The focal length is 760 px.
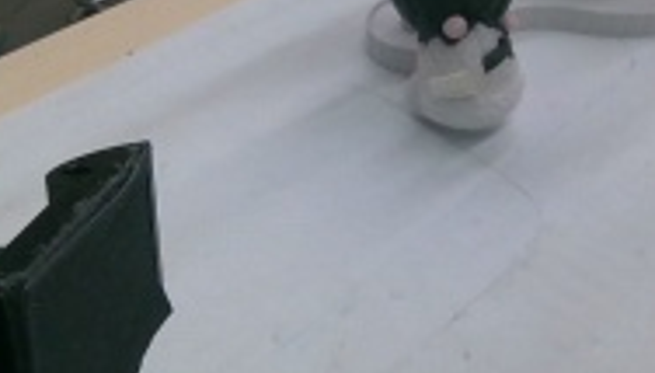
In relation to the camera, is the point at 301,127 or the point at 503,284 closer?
the point at 503,284

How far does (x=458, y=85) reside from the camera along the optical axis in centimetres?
32.4

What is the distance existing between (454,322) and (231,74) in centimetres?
18.7

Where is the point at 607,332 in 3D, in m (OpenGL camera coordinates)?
(0.105, -0.054, -0.280)

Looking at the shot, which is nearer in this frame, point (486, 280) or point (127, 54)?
point (486, 280)

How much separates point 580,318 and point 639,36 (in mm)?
192

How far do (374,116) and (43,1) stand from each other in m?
1.470

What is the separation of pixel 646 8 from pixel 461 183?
158 millimetres

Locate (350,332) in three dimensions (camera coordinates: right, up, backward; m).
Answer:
(0.009, -0.055, -0.288)

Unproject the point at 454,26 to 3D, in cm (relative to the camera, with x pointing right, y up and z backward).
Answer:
(5.4, 6.8, -31.8)

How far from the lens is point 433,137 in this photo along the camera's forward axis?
35.8 centimetres

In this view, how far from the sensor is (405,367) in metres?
0.276

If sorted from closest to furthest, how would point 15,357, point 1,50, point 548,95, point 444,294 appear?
point 15,357 < point 444,294 < point 548,95 < point 1,50

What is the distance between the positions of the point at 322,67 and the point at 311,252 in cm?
12.5

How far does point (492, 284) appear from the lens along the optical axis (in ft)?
0.979

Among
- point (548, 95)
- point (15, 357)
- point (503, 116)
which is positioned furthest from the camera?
point (548, 95)

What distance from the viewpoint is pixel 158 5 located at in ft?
1.572

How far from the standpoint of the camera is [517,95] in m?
0.337

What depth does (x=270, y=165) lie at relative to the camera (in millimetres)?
353

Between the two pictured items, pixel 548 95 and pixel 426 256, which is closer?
pixel 426 256

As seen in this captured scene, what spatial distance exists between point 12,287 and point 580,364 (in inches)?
9.53

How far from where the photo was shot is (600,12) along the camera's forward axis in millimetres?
398

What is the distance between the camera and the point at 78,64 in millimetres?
432
